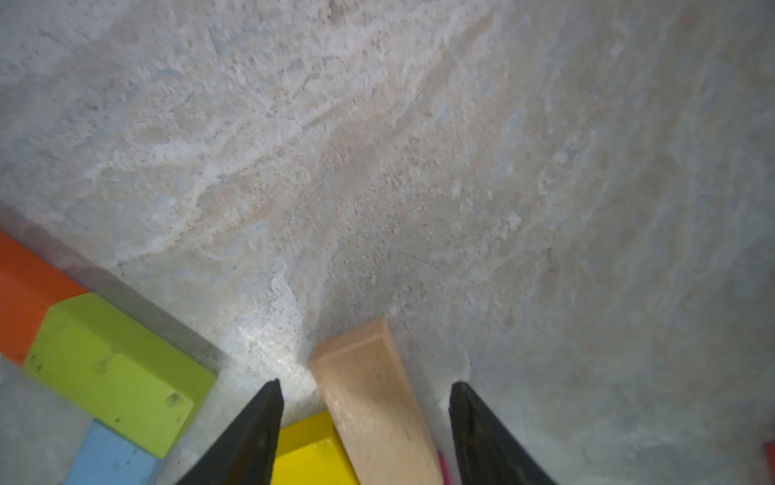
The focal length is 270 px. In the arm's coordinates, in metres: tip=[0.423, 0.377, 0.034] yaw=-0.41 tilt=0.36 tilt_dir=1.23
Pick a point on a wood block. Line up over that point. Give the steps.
Wood block: at (372, 399)
Going straight down, the gripper lands at: (372, 391)
Gap right in the picture ≈ 0.000 m
Gap up in the picture ≈ -0.002 m
Picture right, in the arm's axes = (cos(yaw), sin(yaw)) = (cos(-0.41), sin(-0.41)) = (0.917, -0.399)
Picture up, in the arm's axes = (-sin(yaw), cos(yaw)) = (0.399, 0.917)
Move = gap right * picture right + gap up * picture up = 0.000 * (0.917, -0.399) + (-0.002) * (0.399, 0.917) = (-0.001, -0.002) m
New position = tip + move = (0.423, 0.377) + (-0.001, -0.002) = (0.422, 0.375) m
Length of the move = sqrt((-0.001)^2 + (-0.002)^2) = 0.002 m
Lined up already (within 0.02 m)? 0.002 < 0.02, so yes
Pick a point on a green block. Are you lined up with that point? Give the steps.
Green block: at (112, 369)
Going straight down, the gripper lands at: (372, 391)
Gap right in the picture ≈ -0.098 m
Gap up in the picture ≈ 0.004 m
Picture right, in the arm's axes = (cos(yaw), sin(yaw)) = (cos(-0.41), sin(-0.41)) = (0.917, -0.399)
Picture up, in the arm's axes = (-sin(yaw), cos(yaw)) = (0.399, 0.917)
Move = gap right * picture right + gap up * picture up = -0.098 * (0.917, -0.399) + 0.004 * (0.399, 0.917) = (-0.088, 0.043) m
New position = tip + move = (0.423, 0.377) + (-0.088, 0.043) = (0.335, 0.420) m
Length of the move = sqrt((-0.088)^2 + 0.043^2) = 0.098 m
Lined up (within 0.02 m)? 0.098 >= 0.02, so no
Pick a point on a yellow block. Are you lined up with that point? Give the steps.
Yellow block: at (311, 454)
Going straight down, the gripper lands at: (372, 391)
Gap right in the picture ≈ -0.024 m
Gap up in the picture ≈ -0.026 m
Picture right, in the arm's axes = (cos(yaw), sin(yaw)) = (cos(-0.41), sin(-0.41)) = (0.917, -0.399)
Picture up, in the arm's axes = (-sin(yaw), cos(yaw)) = (0.399, 0.917)
Move = gap right * picture right + gap up * picture up = -0.024 * (0.917, -0.399) + (-0.026) * (0.399, 0.917) = (-0.032, -0.014) m
New position = tip + move = (0.423, 0.377) + (-0.032, -0.014) = (0.391, 0.363) m
Length of the move = sqrt((-0.032)^2 + (-0.014)^2) = 0.035 m
Lined up (within 0.02 m)? 0.035 >= 0.02, so no
